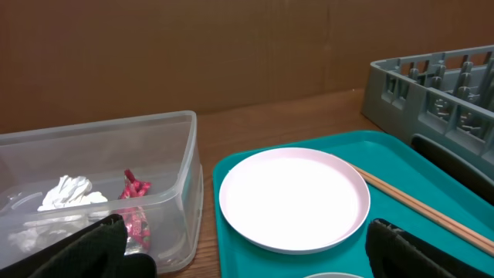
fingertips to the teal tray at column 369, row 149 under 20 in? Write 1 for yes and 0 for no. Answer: 1
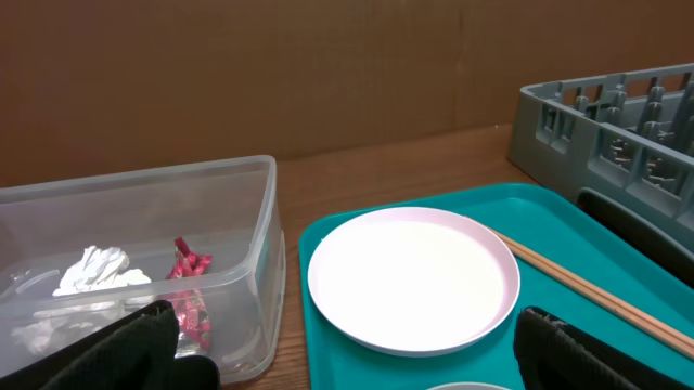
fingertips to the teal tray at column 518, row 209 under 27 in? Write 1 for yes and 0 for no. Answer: 1
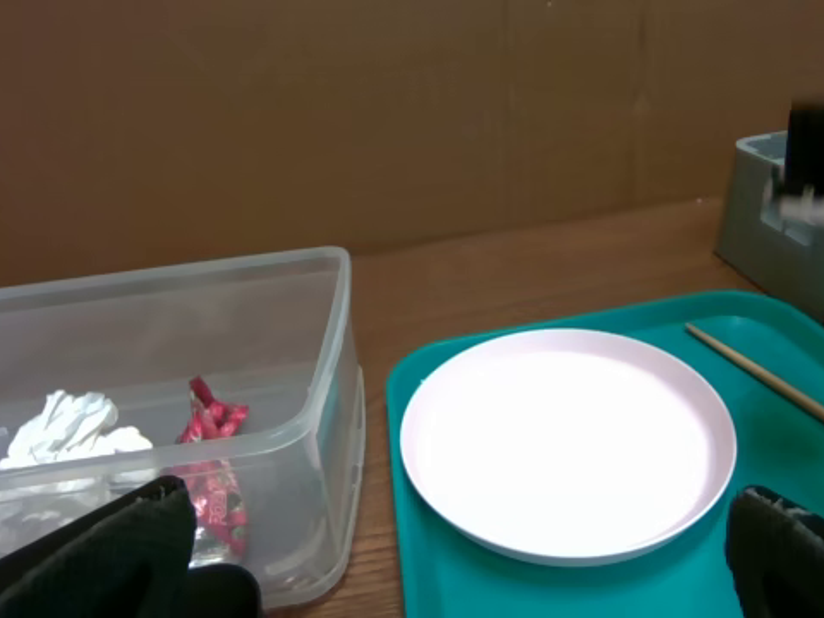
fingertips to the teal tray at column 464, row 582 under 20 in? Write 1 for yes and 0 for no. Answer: 1
